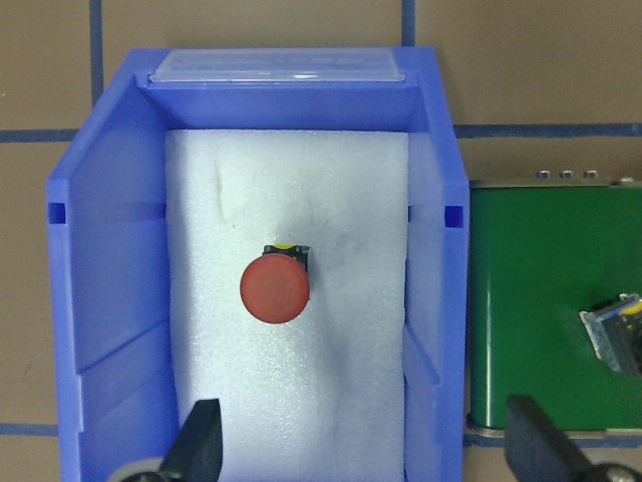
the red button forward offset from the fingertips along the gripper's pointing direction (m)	0.09
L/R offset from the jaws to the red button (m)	0.04 left
